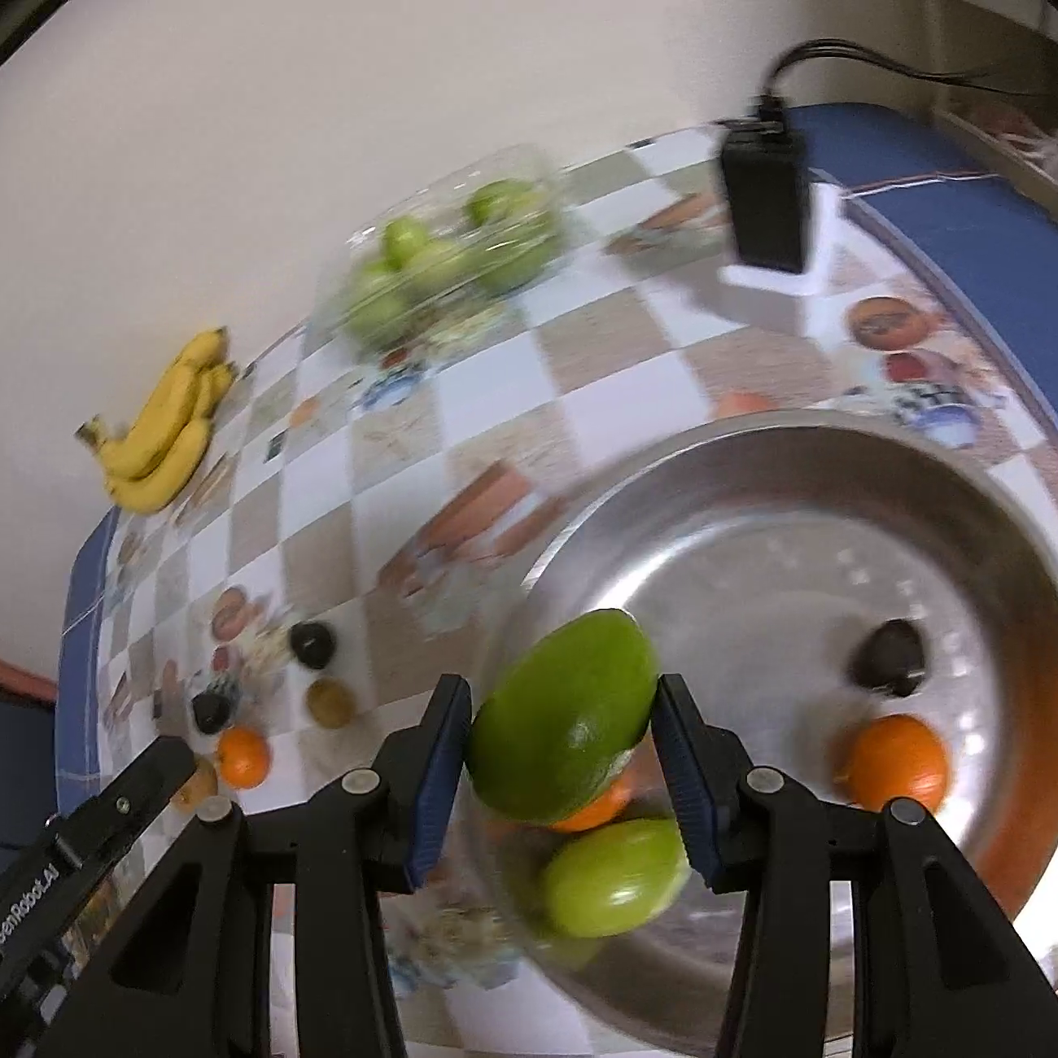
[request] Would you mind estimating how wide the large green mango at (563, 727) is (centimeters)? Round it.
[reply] Roughly 3 centimetres.
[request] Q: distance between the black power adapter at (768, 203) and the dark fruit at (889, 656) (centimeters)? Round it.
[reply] Roughly 18 centimetres.
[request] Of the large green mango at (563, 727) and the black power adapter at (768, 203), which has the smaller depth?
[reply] The large green mango.
